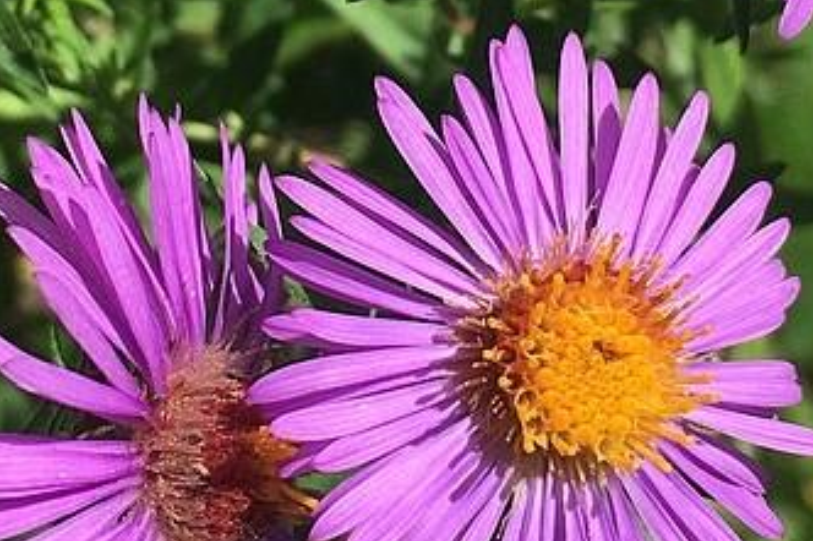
**Question:** Need depth of the yellow flower center seen at (579, 361) from the camera. Use centimetres. Number only.
**Answer:** 17.4

**Question:** Need depth of the surface at (699, 1) from the camera. Use centimetres. Number only.
**Answer:** 20.9

**Question:** Need depth of the purple aster flower seen at (138, 503) from the camera. Use centimetres. Number only.
**Answer:** 16.6

**Question:** Need depth of the surface at (530, 503) from the camera. Use centimetres. Number only.
**Answer:** 17.4

**Question:** Need depth of the surface at (628, 133) from the camera. Use centimetres. Number only.
**Answer:** 17.2

